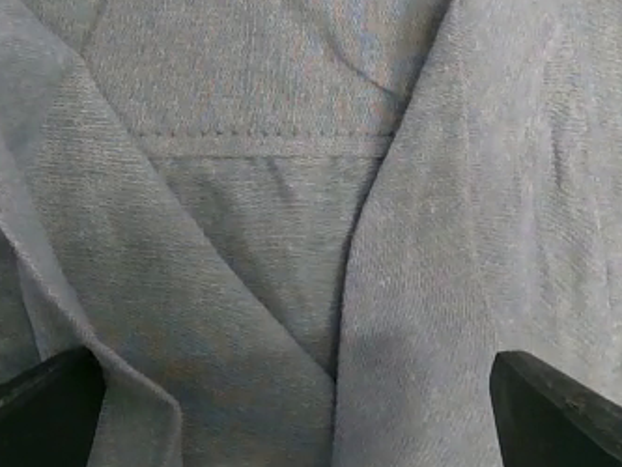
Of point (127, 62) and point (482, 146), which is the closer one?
point (127, 62)

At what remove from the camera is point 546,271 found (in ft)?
0.633

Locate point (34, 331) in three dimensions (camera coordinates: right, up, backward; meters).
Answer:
(-0.055, -0.020, -0.145)

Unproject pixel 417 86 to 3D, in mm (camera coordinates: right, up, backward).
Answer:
(25, 33, -170)

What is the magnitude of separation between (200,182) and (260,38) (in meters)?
0.033

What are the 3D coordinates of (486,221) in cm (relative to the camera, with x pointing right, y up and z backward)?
(4.3, 0.3, -18.1)

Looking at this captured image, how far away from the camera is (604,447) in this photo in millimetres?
90

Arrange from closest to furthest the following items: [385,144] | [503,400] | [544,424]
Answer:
[544,424], [503,400], [385,144]

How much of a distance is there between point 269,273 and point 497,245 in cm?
6.1

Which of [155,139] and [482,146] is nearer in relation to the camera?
[155,139]

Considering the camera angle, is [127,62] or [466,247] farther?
[466,247]

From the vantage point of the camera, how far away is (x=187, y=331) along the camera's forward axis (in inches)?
6.10

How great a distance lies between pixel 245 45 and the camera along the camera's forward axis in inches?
6.20

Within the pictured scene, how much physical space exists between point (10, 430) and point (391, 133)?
0.344 ft

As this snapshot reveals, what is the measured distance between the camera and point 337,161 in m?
0.166

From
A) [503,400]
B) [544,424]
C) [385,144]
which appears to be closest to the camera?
[544,424]

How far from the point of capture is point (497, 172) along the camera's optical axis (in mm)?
181

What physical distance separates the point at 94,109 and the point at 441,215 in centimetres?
8.2

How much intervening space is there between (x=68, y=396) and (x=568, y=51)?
0.477 ft

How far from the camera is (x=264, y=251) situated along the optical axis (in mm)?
160

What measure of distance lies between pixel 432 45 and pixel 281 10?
0.120 ft

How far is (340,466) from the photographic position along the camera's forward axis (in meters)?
0.174

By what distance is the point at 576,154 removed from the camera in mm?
192
